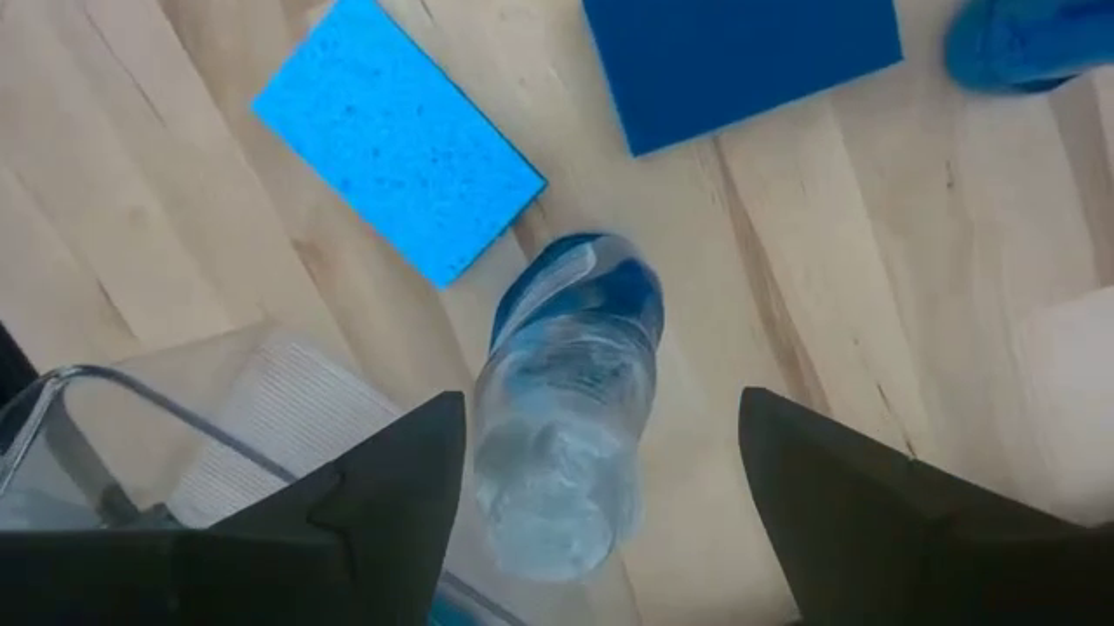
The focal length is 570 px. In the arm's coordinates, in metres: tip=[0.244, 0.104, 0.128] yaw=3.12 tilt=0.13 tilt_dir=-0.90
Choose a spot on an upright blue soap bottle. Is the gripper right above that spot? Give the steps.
Upright blue soap bottle: at (566, 426)
Where the gripper would land: (606, 412)
Offset right in the picture ≈ -0.007 m
Offset up in the picture ≈ 0.001 m
Picture right, in the arm's axes = (cos(yaw), sin(yaw)) = (cos(3.12), sin(3.12)) = (-1.000, 0.022)
Picture up, in the arm's axes = (-sin(yaw), cos(yaw)) = (-0.022, -1.000)
Move = offset right * picture right + offset up * picture up = -0.007 * (-1.000, 0.022) + 0.001 * (-0.022, -1.000) = (0.007, -0.001) m
Goal = tip + move = (0.244, 0.104) + (0.007, -0.001) = (0.251, 0.103) m
Distance to move = sqrt(0.007^2 + (-0.001)^2) = 0.007 m
Lined up (within 0.02 m)? 0.007 < 0.02, so yes
